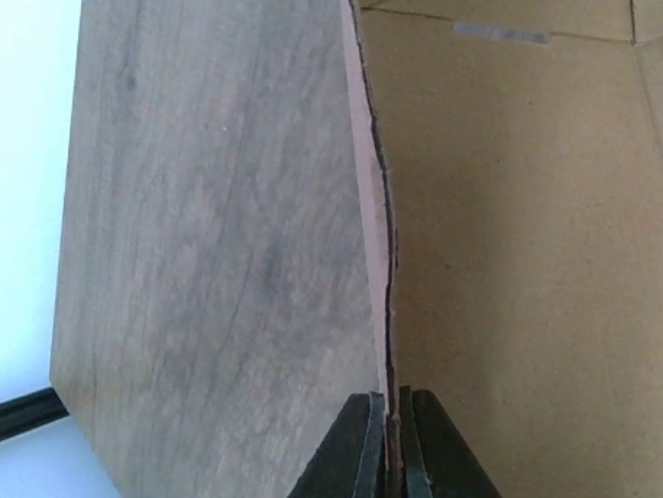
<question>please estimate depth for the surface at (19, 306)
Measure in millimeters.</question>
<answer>622 mm</answer>
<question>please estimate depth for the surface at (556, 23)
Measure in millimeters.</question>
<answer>181 mm</answer>
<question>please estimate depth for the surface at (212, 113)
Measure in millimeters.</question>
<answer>357 mm</answer>
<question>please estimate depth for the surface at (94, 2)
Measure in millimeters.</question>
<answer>444 mm</answer>
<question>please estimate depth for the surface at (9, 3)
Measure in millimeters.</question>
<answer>460 mm</answer>
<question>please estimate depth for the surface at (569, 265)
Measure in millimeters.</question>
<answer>176 mm</answer>
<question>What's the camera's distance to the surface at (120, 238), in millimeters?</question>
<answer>479 mm</answer>
